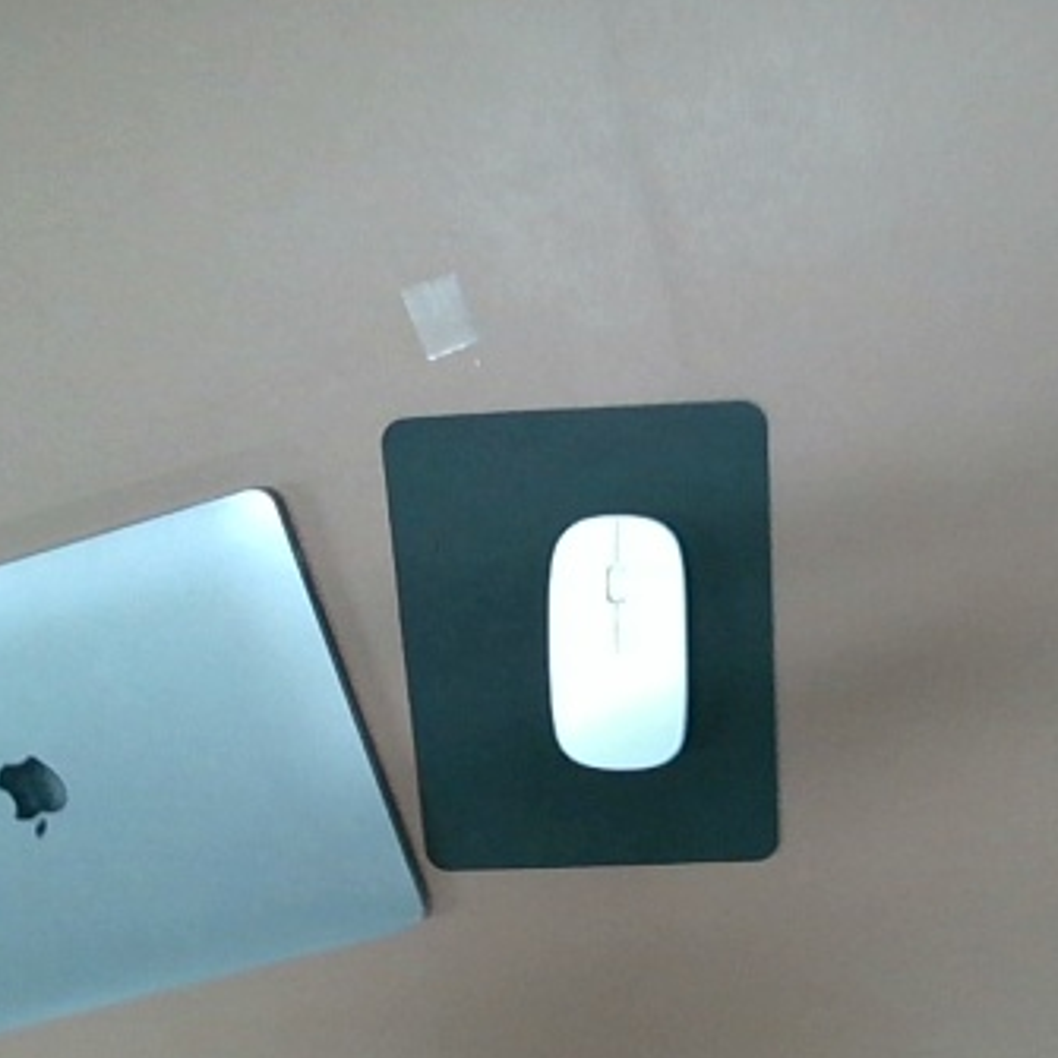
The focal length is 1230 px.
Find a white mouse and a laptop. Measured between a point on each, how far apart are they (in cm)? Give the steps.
White mouse: at (617, 563), depth ≈ 49.8 cm
Laptop: at (71, 778), depth ≈ 53.8 cm
Offset across the image ≈ 25.9 cm
Depth offset = 53.8 - 49.8 = 4.0 cm
Total distance = sqrt(offset across the image^2 + depth offset^2) = sqrt(25.9^2 + 4.0^2) = 26.2 cm
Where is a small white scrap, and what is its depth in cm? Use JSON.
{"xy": [434, 304], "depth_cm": 49.9}
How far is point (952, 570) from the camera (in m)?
0.522
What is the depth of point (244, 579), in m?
0.518
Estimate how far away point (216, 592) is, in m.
0.519
